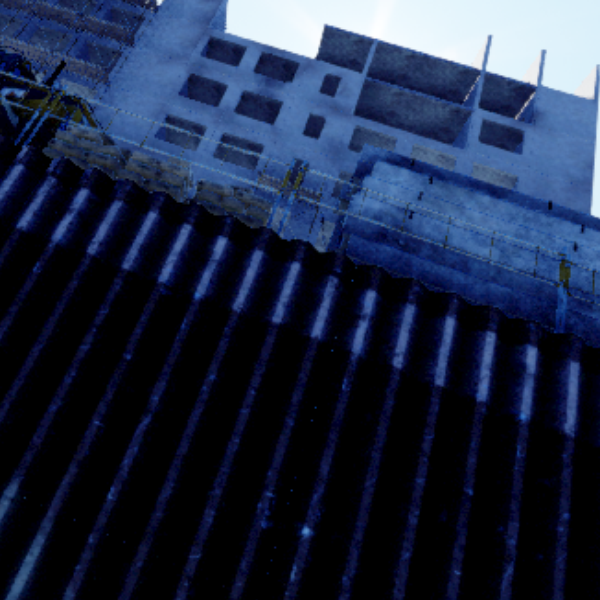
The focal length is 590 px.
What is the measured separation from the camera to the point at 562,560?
6.84 meters

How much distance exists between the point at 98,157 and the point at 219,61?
38027 millimetres

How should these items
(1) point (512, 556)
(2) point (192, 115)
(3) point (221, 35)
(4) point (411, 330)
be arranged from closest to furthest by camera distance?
(1) point (512, 556)
(4) point (411, 330)
(2) point (192, 115)
(3) point (221, 35)

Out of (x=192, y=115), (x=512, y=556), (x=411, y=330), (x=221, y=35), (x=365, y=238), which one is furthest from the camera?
(x=221, y=35)

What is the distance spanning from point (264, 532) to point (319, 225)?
30.2 meters

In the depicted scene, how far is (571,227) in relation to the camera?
9.47 m

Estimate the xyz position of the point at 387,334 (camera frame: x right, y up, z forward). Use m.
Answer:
(1.03, -0.37, 7.60)

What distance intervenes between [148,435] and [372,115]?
1631 inches

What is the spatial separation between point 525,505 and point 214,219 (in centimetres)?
485

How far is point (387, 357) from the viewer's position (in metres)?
7.42

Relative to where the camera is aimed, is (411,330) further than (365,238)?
No

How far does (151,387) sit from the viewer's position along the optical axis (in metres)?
6.74

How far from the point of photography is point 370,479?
22.3 feet

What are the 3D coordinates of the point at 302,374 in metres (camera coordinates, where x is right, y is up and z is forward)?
(0.00, -0.82, 7.09)

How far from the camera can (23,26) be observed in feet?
125

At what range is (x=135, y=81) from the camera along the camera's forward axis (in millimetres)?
37828

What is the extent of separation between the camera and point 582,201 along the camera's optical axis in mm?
39668

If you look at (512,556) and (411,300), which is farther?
(411,300)

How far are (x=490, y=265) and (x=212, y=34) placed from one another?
125 feet

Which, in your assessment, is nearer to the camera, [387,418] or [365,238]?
[387,418]

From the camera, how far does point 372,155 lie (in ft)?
33.4

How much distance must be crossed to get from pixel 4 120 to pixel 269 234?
6218 millimetres

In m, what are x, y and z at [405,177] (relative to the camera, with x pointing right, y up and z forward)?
(1.62, 1.96, 9.35)
